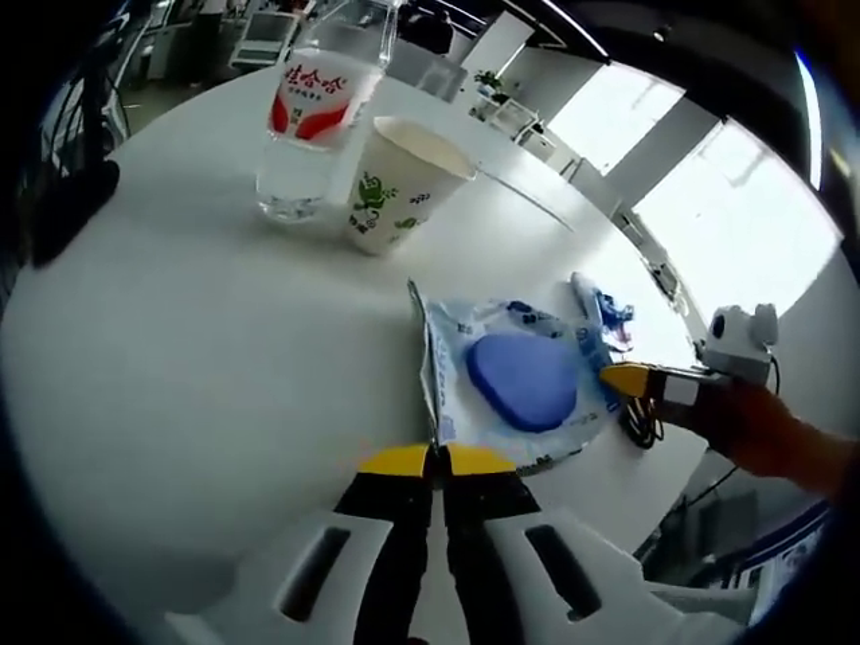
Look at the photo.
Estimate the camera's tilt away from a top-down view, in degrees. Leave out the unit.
44
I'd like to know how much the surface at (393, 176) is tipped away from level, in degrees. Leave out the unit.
86
